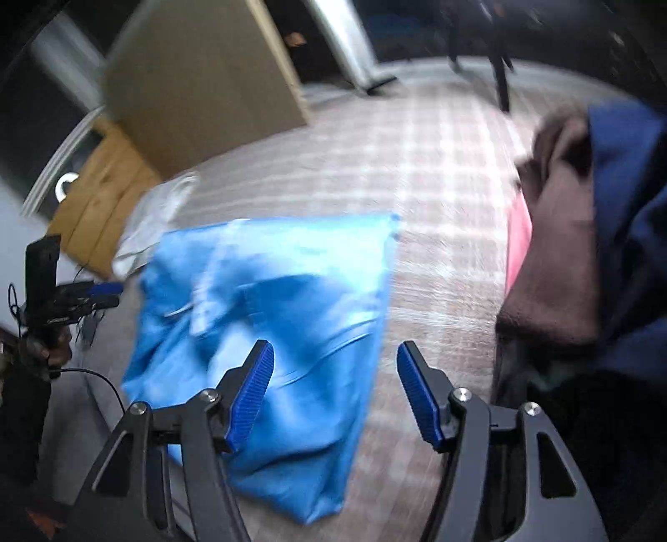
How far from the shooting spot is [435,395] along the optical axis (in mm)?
75

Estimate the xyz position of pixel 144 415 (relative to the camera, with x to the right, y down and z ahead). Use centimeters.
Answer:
(-5.9, 4.3, 5.5)

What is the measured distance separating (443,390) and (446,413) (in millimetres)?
11

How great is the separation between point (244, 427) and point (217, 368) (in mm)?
147

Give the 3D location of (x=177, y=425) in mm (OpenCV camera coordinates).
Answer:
(-49, 46, 60)

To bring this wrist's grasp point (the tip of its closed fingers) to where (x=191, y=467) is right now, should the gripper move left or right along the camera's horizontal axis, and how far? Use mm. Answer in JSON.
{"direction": "left", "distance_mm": 34}

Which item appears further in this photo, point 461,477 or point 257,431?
point 257,431

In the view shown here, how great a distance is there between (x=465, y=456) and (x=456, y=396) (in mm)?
25

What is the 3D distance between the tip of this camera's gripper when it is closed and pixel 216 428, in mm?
78

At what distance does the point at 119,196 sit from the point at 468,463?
86.3cm

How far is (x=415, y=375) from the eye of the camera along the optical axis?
0.089 m

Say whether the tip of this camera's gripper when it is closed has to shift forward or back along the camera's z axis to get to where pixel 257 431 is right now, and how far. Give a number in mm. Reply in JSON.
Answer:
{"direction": "forward", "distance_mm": 31}

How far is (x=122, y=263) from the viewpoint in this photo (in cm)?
40.4

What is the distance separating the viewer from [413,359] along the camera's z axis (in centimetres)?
9.6

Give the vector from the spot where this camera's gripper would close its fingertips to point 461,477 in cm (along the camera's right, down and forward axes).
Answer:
(2.9, 0.9, -8.9)

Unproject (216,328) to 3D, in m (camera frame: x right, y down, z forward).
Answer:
(-0.106, 0.045, 0.214)

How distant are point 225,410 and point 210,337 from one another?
167 millimetres

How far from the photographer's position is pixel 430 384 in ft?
0.264

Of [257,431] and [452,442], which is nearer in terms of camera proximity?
[452,442]

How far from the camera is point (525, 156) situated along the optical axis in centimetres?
23.8

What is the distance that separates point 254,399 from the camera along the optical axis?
0.280 feet

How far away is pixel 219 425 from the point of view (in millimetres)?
62

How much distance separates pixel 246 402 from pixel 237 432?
0.013 meters

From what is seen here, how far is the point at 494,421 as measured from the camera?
0.198 ft

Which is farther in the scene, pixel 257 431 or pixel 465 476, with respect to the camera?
pixel 257 431
